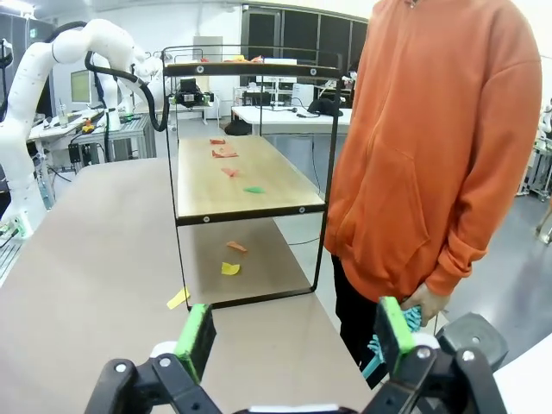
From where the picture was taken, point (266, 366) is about 14 in away.
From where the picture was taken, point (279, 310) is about 18 in away.
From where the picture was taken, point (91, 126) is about 88 in away.
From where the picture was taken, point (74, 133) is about 86 in away.
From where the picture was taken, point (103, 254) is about 23 in away.
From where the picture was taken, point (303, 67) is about 14 in away.
